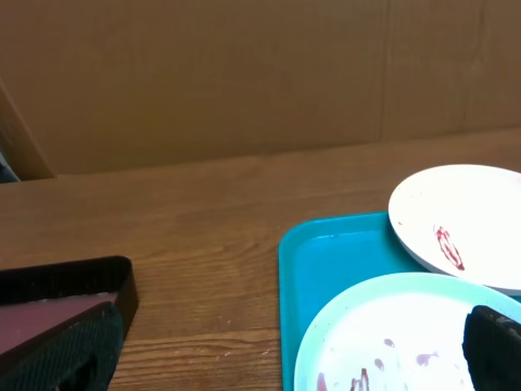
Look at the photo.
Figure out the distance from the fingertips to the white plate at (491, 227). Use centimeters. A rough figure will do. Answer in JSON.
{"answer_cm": 34}

